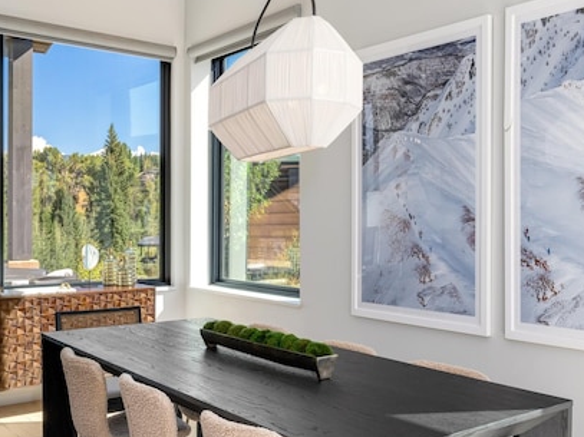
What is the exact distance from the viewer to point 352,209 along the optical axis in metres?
3.95

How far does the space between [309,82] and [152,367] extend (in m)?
1.16

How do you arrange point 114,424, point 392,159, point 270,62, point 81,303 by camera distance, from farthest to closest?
1. point 81,303
2. point 392,159
3. point 114,424
4. point 270,62

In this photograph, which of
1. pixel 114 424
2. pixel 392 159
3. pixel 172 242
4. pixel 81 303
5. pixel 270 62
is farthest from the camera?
pixel 172 242

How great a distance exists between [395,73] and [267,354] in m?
1.88

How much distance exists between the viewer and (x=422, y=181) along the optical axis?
3531 mm

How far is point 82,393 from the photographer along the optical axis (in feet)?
8.13

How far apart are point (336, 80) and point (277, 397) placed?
991mm

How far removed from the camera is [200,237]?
554cm

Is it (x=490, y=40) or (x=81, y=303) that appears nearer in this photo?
(x=490, y=40)

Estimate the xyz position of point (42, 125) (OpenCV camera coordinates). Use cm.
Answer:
(-182, -68, 502)

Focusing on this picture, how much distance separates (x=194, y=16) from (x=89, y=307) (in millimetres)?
2443

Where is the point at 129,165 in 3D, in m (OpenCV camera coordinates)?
(-1.30, -0.42, 5.48)

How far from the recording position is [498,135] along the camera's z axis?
315 cm

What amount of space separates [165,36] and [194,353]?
11.4ft

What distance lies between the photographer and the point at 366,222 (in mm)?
3861

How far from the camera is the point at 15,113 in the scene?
16.0 feet

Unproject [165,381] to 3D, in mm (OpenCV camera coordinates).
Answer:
(-413, 536, 2215)

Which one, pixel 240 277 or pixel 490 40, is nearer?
pixel 490 40

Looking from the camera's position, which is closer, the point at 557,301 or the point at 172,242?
the point at 557,301

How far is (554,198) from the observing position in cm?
289

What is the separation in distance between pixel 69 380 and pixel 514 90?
88.7 inches

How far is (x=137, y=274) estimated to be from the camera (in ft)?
17.9
